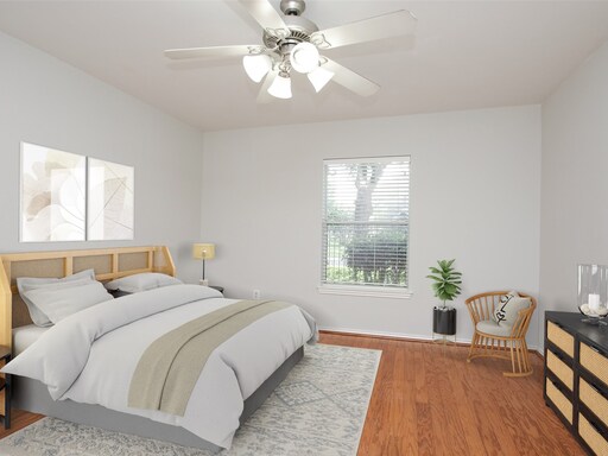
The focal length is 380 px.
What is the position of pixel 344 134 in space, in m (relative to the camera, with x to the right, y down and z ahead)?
(0.54, -1.24, 5.09)

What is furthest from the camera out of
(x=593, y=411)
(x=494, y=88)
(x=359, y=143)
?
(x=359, y=143)

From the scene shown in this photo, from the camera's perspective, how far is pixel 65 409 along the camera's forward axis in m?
2.57

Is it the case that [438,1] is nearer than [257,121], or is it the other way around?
[438,1]

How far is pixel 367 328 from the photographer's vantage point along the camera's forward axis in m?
5.00

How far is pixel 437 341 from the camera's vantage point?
468cm

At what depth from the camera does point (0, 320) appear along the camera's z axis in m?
2.76

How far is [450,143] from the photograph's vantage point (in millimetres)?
4719

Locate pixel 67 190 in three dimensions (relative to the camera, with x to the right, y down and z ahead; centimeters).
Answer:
(-219, -35, 348)

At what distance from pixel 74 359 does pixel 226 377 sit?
99cm

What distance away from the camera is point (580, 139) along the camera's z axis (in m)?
3.44

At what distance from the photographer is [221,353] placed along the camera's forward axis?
7.85 ft

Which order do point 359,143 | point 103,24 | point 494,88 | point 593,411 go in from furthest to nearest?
1. point 359,143
2. point 494,88
3. point 103,24
4. point 593,411

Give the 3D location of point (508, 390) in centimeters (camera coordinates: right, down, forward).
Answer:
(177, 141, 337)

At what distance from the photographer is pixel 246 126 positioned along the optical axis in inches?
213

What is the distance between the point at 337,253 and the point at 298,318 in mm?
1690

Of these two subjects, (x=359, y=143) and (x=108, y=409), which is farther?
(x=359, y=143)

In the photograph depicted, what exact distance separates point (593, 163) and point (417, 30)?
1.83 m

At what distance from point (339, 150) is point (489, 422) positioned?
3.48 meters

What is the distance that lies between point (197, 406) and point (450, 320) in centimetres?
321

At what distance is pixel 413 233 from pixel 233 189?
8.57 ft

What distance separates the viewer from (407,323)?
15.9ft

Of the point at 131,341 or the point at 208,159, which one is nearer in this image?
the point at 131,341
